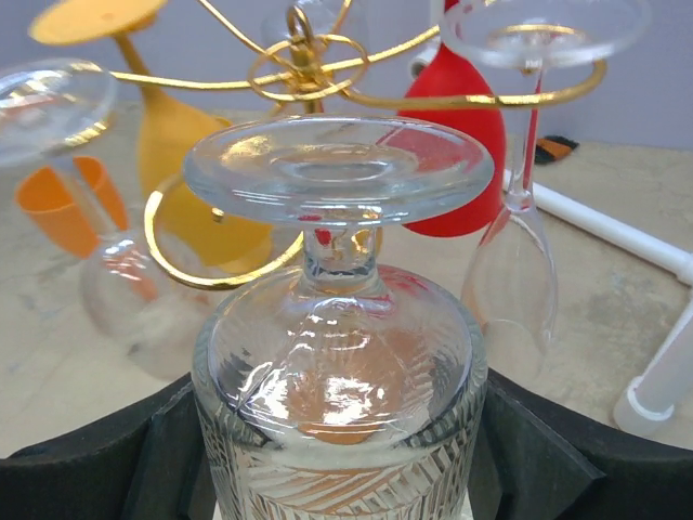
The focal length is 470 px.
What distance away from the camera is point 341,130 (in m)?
0.102

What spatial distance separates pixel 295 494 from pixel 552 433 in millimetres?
47

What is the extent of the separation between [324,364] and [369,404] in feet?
0.037

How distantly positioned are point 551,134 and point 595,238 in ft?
0.676

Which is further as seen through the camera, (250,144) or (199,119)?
(199,119)

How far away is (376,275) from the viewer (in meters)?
0.099

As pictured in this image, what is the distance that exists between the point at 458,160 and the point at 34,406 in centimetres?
54.1

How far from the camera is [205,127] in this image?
0.954ft

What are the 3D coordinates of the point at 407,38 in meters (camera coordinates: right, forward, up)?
(0.083, 0.643, 0.302)

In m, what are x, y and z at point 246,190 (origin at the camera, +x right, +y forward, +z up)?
(-0.017, 0.079, 0.012)

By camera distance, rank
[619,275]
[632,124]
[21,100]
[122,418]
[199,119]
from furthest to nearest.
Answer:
1. [632,124]
2. [619,275]
3. [199,119]
4. [21,100]
5. [122,418]

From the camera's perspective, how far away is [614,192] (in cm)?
59.0

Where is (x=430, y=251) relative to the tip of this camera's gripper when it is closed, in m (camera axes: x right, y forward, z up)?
(0.100, 0.407, 0.038)

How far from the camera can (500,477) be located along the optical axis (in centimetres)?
9.2

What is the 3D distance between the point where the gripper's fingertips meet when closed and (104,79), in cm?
14.7

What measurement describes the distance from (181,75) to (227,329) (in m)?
0.825

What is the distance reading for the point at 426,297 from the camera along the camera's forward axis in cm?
10.2

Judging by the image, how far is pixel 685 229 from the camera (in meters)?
0.539

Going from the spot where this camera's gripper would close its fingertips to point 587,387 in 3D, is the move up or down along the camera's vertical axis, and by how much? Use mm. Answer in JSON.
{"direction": "down", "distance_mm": 90}

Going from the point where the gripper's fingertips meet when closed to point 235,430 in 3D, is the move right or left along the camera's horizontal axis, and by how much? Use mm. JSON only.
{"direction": "left", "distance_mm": 20}

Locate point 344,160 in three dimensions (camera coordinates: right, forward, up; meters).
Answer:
(0.000, 0.090, 0.019)

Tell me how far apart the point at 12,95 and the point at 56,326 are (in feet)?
1.427

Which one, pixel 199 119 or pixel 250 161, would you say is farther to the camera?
pixel 199 119

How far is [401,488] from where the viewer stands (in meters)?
0.088

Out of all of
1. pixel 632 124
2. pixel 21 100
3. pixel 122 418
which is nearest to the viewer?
pixel 122 418

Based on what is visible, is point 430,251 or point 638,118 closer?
point 430,251

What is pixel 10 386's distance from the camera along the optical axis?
0.494 metres
